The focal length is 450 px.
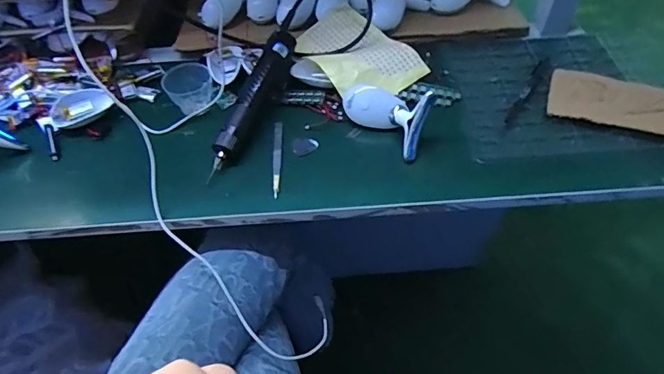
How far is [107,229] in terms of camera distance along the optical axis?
20.26 inches

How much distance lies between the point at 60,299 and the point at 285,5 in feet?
2.12

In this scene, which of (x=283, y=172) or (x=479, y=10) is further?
(x=479, y=10)

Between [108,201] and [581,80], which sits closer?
[108,201]

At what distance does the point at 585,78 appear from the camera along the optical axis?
596mm

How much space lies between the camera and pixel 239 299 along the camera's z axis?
524mm

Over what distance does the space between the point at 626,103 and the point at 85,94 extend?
2.303ft

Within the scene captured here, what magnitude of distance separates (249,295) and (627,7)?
2.10 metres

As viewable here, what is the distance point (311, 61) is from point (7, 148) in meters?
0.41

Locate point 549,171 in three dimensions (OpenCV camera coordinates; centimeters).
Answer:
(25.5, -1.8, 52.5)

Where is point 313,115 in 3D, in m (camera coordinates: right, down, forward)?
(-0.025, -0.095, 0.600)

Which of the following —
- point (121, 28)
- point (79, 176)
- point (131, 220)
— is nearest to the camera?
point (131, 220)

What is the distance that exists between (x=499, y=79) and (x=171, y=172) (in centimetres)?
45.7

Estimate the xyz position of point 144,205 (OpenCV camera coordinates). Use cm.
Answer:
(-21.6, 2.1, 51.5)

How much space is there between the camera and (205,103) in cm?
62.2

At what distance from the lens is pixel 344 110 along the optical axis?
585 millimetres

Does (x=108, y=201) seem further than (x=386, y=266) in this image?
No

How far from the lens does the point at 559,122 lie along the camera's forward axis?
0.57 meters

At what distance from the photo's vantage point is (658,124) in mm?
540

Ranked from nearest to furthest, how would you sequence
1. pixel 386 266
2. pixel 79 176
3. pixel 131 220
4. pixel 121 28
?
pixel 131 220
pixel 79 176
pixel 121 28
pixel 386 266

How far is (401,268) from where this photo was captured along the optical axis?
3.708 feet

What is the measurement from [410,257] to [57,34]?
0.82 metres

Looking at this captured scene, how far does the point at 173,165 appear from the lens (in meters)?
0.56
